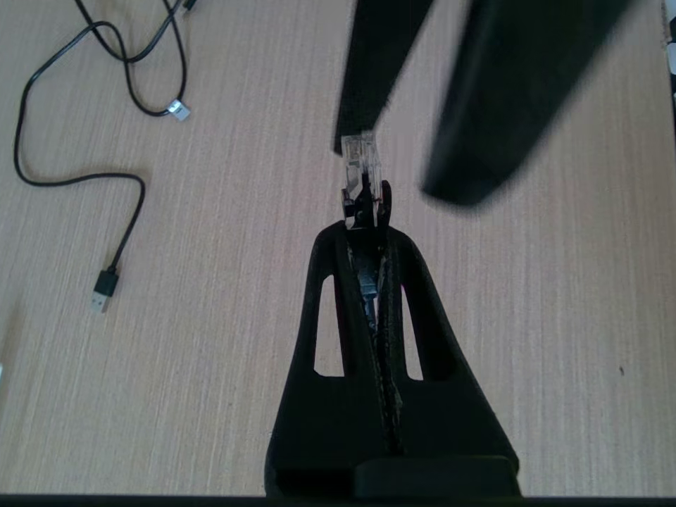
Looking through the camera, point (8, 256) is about 34.9 centimeters away.
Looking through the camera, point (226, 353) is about 30.1 centimeters away.
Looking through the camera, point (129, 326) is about 31.7 centimeters away.
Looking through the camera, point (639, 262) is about 27.7 centimeters away.
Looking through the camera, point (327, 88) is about 35.3 centimeters away.
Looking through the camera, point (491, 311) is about 28.6 centimeters away.
